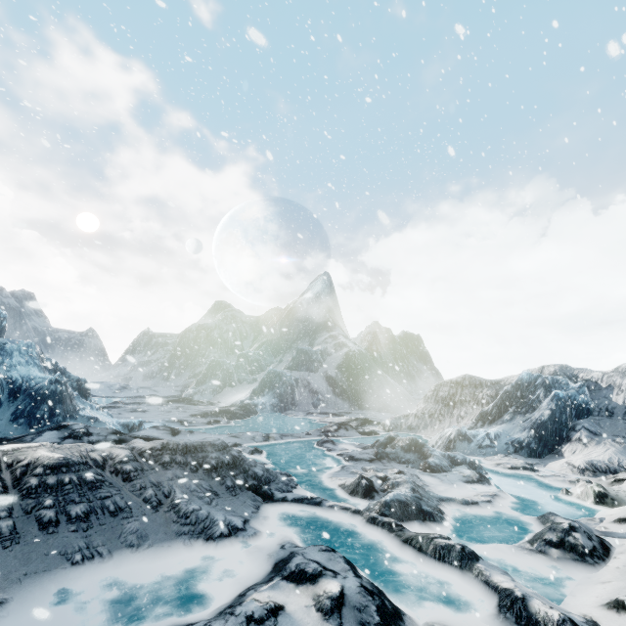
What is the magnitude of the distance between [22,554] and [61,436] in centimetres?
973

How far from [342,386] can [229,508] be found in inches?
1667

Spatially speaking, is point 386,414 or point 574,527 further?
point 386,414

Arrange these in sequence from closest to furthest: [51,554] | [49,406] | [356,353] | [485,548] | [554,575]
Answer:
[51,554]
[554,575]
[485,548]
[49,406]
[356,353]

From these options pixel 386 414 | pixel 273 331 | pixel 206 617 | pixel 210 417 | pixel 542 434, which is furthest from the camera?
pixel 273 331

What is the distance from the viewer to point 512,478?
1371cm

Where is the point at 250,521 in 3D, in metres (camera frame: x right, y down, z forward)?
(-1.51, 5.08, 7.62)

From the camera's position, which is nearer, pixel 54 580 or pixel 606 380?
pixel 54 580

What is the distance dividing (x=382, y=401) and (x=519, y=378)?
1079 inches

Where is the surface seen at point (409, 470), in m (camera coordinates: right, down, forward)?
(4.06, 6.66, 13.20)

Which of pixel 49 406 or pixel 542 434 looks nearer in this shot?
pixel 49 406

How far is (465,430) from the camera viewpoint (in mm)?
18891

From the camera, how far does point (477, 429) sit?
64.8ft

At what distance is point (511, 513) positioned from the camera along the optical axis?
9305mm

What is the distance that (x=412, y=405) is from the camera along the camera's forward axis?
2162 inches

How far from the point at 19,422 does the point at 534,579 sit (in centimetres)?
2091

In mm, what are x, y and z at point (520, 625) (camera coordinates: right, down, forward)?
(2999, 4509, 4516)

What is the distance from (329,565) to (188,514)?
3604 mm

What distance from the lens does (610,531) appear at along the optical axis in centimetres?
789

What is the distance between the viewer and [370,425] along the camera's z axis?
29172 mm

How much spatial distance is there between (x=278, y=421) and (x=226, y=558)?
2862cm

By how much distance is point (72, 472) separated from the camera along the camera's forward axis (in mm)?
7250

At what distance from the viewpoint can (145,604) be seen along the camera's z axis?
5.05 meters
